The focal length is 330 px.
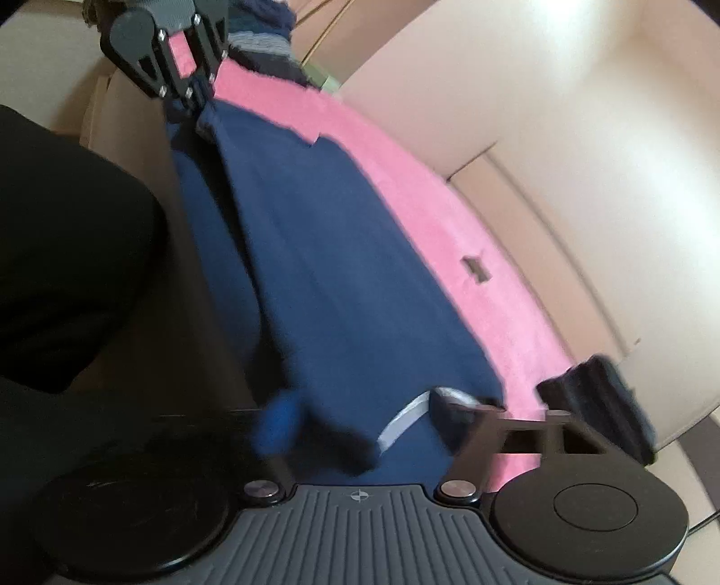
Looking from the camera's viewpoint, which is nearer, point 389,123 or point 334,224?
point 334,224

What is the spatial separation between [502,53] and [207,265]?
1.612m

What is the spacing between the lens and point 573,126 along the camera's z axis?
152.5 cm

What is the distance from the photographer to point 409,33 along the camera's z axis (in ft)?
2.868

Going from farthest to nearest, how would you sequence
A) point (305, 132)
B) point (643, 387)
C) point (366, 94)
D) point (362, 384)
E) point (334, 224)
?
point (643, 387)
point (366, 94)
point (305, 132)
point (334, 224)
point (362, 384)

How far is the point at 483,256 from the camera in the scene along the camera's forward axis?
0.988 m

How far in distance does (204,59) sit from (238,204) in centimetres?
16.4

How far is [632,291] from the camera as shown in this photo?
148.8cm

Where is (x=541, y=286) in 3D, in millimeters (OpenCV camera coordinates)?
(1028, -140, 1748)

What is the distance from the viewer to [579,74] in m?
1.352

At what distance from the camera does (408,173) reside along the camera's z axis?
927 mm

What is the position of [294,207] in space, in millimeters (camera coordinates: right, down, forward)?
(-67, -99, 307)

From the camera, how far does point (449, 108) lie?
134.0 cm

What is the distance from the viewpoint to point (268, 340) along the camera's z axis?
201 millimetres

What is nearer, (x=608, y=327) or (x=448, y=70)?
(x=448, y=70)

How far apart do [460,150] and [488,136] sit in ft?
0.694

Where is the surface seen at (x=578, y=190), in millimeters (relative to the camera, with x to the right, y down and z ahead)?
(1273, -712, 1598)

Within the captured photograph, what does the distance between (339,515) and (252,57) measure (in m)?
0.793

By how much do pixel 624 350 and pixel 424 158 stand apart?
5.276ft

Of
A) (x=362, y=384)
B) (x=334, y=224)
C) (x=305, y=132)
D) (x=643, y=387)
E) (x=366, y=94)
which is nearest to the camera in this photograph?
(x=362, y=384)

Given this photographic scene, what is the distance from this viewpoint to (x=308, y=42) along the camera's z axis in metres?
1.062

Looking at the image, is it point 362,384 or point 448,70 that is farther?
point 448,70

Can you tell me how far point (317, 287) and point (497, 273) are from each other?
0.886 metres
